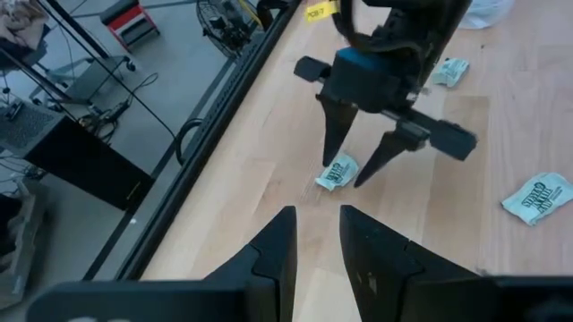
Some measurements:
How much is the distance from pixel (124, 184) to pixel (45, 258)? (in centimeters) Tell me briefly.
From pixel (124, 184) to pixel (45, 258) it is 64.3 cm.
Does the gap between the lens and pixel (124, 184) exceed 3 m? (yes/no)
No.
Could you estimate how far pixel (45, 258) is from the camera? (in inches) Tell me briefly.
Seen from the camera, pixel (45, 258) lies at a depth of 65.7 in.
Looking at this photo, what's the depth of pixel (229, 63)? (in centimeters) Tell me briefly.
Pixel (229, 63) sits 231.8 cm from the camera.
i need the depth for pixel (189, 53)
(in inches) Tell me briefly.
Seen from the camera, pixel (189, 53) lies at a depth of 103.6 in.
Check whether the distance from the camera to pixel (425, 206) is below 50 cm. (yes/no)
Yes.
